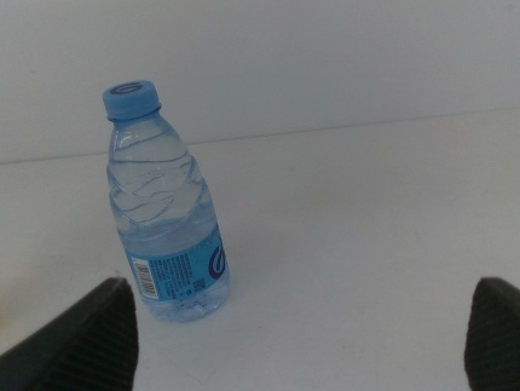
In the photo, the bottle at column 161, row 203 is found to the left of the gripper.
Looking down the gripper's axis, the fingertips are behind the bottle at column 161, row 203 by 8.4 inches.
